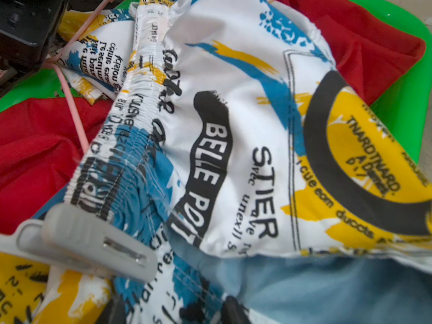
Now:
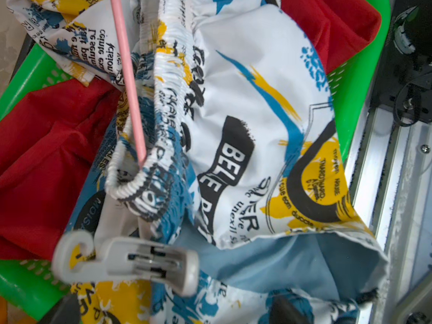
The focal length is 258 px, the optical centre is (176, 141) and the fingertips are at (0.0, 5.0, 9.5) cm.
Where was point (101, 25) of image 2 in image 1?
[112, 40]
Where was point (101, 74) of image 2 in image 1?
[108, 93]
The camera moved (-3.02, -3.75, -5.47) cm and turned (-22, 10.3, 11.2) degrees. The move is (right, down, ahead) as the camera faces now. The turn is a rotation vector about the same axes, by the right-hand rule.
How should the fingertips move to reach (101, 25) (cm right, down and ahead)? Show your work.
In image 1: (112, 40)
Lens distortion: small
Without the rotation = (112, 40) rotated by (22, -10.3, -11.2) degrees = (-5, -91)
Shift in y = -91 - 25 = -116 px
Pixels from centre = -91 - 141 = -232 px
Depth = (focal length · move down - pixels from centre · move ahead) / shift = (258 · (-3.75) - (-232) · (-5.47)) / (-116) = (-967.5 - 1269.04) / (-116) = -2236.54 / (-116) = 19.3 cm
Right of the camera ≈ -5.6 cm
Down from the camera ≈ -8.1 cm
Offset = (right, down, depth) - fingertips = (-5.6, -8.1, 19.3) - (0.0, 5.0, 9.5) = (-5.6, -13.1, 9.8) cm
Between the fingers? no
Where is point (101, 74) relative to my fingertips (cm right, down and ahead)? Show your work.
In image 1: (108, 93)
Lens distortion: small
Without the rotation = (108, 93) rotated by (22, -10.3, -11.2) degrees = (18, -8)
Shift in x = 18 - 101 = -83 px
Pixels from centre = 18 - 176 = -158 px
Depth = (focal length · move right - pixels from centre · move ahead) / shift = (258 · (-3.02) - (-158) · (-5.47)) / (-83) = (-779.16 - 864.26) / (-83) = -1643.42 / (-83) = 19.8 cm
Right of the camera ≈ -5.7 cm
Down from the camera ≈ -4.8 cm
Offset = (right, down, depth) - fingertips = (-5.7, -4.8, 19.8) - (0.0, 5.0, 9.5) = (-5.7, -9.8, 10.3) cm
Between the fingers? no
